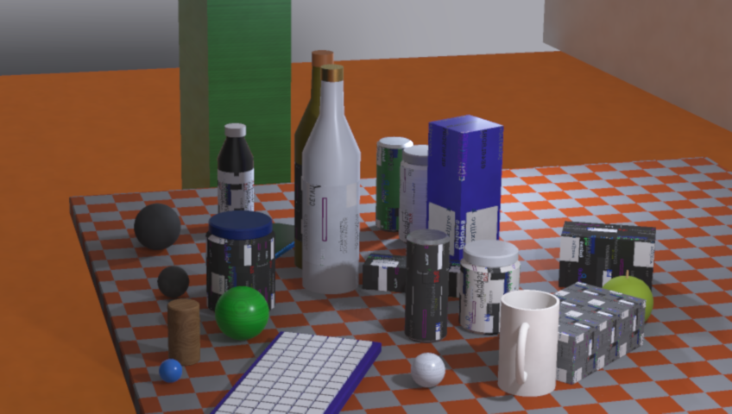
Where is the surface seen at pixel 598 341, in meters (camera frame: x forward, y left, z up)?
(2.037, -0.276, -0.160)

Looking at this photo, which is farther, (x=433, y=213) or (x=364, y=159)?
(x=364, y=159)

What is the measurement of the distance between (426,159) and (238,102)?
960 millimetres

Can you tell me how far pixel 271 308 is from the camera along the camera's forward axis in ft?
7.262

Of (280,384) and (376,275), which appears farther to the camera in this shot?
(376,275)

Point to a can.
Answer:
(388, 182)

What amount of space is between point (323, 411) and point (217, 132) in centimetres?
151.2

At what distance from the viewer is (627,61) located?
654.8 centimetres

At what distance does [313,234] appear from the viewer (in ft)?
7.447

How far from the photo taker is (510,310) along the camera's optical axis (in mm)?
1954

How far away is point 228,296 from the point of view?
210.3 centimetres

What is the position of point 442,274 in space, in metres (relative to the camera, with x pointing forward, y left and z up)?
(2.102, -0.093, -0.083)

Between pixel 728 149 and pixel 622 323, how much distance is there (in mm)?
3702

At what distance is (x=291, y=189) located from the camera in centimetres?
274.4

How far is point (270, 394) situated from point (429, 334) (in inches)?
10.68

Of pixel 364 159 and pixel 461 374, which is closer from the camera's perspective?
pixel 461 374

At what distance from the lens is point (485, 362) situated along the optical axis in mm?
2069

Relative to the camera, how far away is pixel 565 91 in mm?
6401
